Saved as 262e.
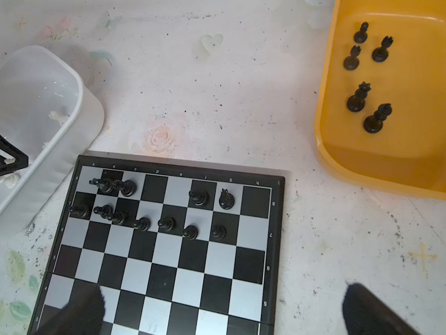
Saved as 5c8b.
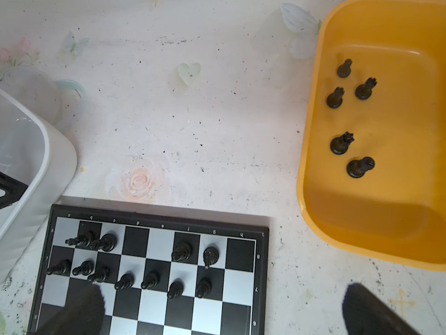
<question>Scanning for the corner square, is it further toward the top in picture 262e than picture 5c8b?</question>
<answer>yes</answer>
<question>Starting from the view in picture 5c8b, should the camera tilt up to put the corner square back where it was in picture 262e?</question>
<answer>no</answer>
